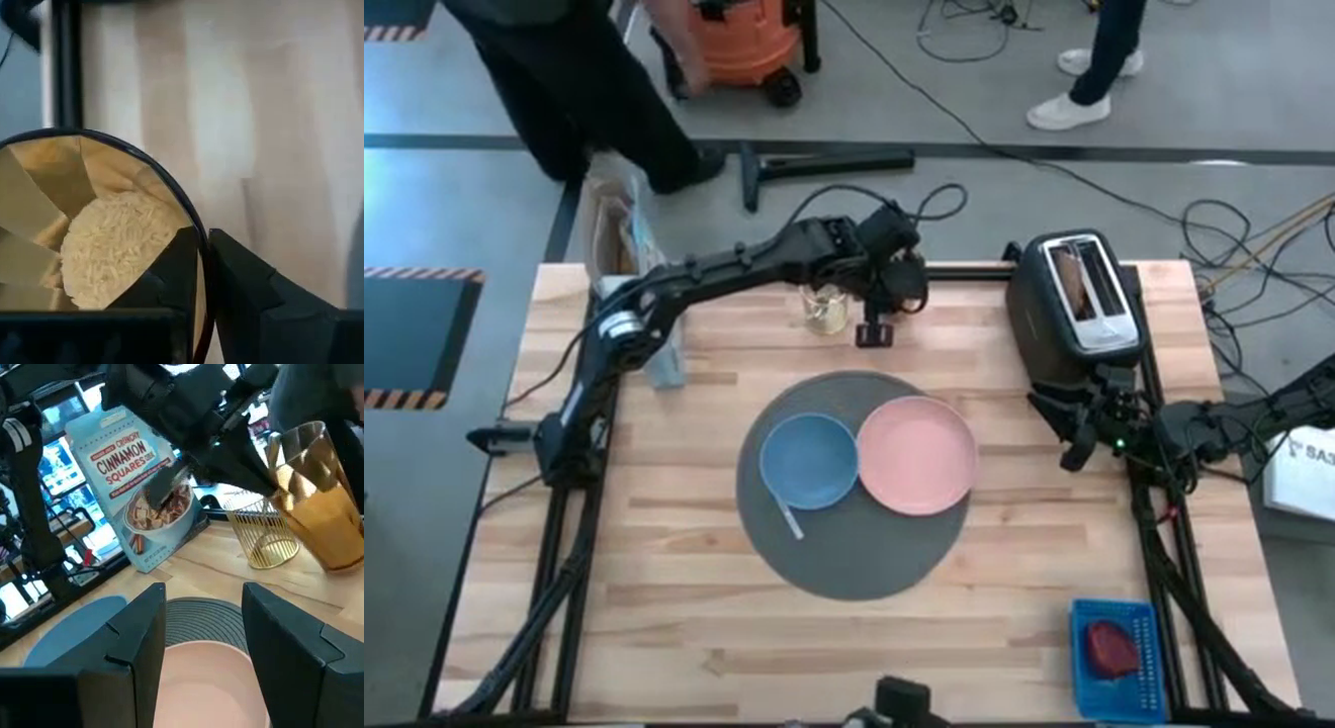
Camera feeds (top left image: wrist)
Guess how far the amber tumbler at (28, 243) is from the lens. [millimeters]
121 mm
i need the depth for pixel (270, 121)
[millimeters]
245 mm
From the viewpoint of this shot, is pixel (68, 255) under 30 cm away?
yes
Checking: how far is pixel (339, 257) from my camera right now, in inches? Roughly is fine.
9 in
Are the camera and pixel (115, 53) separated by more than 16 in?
no
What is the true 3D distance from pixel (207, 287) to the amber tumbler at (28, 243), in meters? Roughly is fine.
0.07 m
